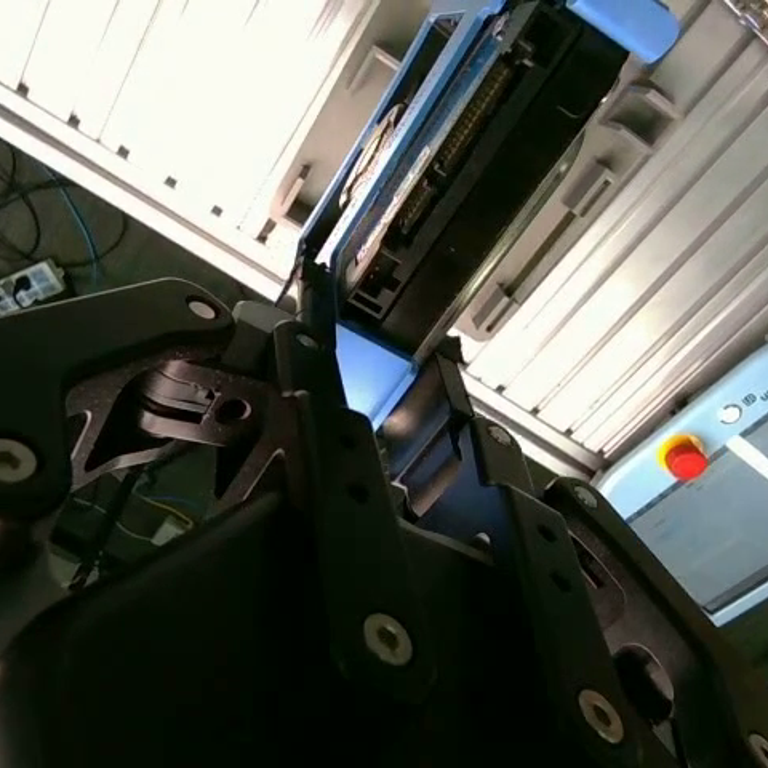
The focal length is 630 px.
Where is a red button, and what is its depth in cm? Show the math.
Location: (684, 460)
Opposite edges: (671, 439), (696, 476)
Apparent size = sqrt((696 - 671)**2 + (476 - 439)**2) = 45 px
True size ~ 3.5 cm
Distance from the camera = focal length * true size / apparent size = 630 * 3.5 / 45 = 49.0 cm
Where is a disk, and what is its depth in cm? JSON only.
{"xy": [458, 176], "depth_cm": 13.2}
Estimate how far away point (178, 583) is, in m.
0.07
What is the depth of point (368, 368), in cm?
13.5
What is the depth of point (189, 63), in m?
0.44
